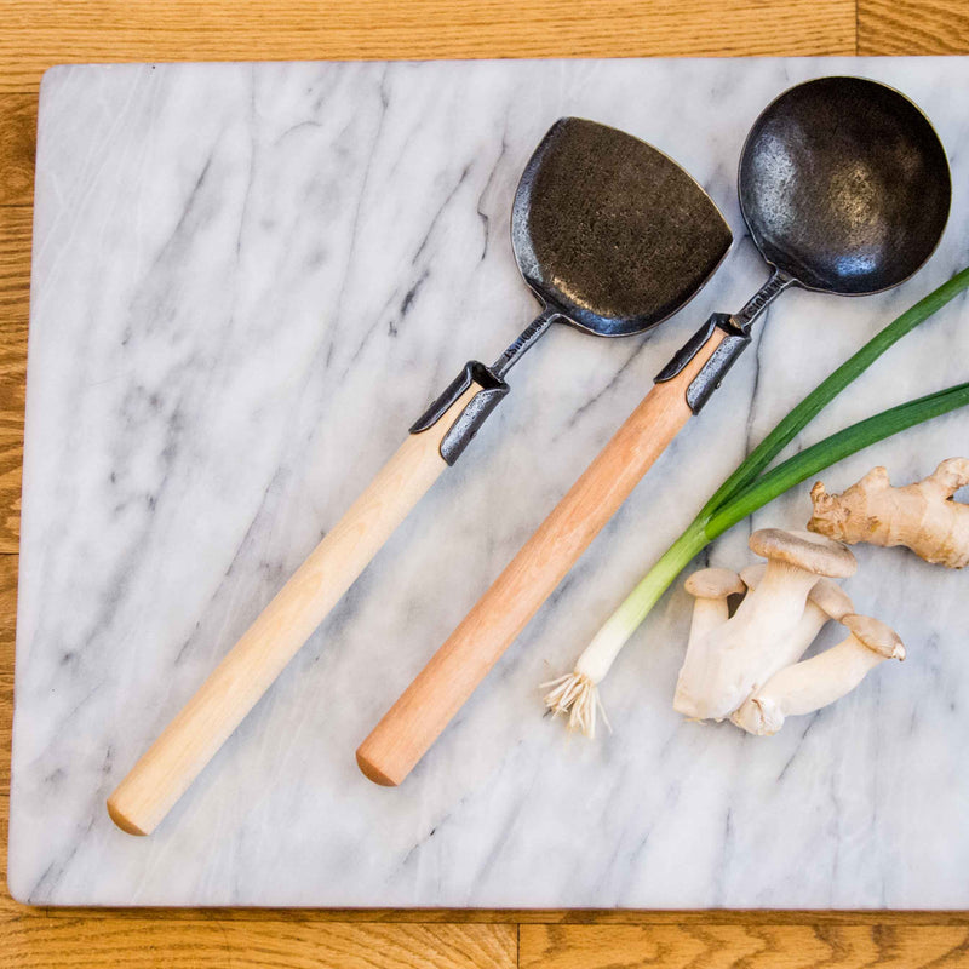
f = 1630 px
How wide should I open the fingers to get around the wooden handle at (527,580) (millimeters)? Digits only.
23
How long does the cast iron spatula at (588,282) measure from end to end (millimeters)? Digits only.
432
who is bigger, the scallion root at (577,703) or the wooden handle at (527,580)?
wooden handle
Estimate the camera's range to the white mushroom at (758,623). Answer in millimeters. Digits only.
769
